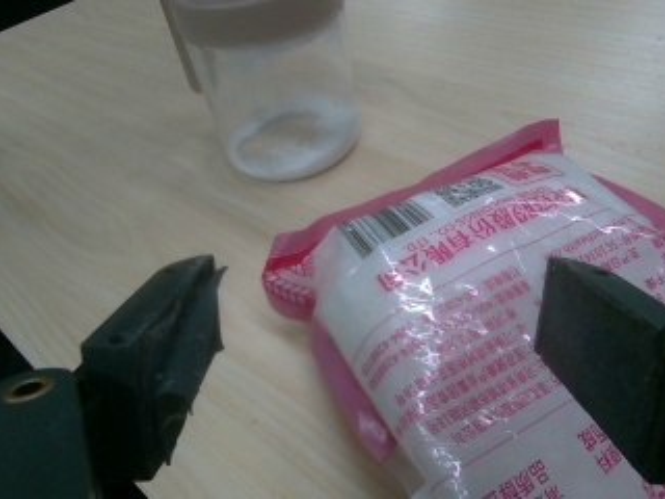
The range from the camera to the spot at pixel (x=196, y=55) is 206 mm.
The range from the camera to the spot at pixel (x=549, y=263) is 91 mm.
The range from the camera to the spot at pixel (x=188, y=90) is 328 mm.
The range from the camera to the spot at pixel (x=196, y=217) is 233 mm.
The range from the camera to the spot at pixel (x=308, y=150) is 232 mm.
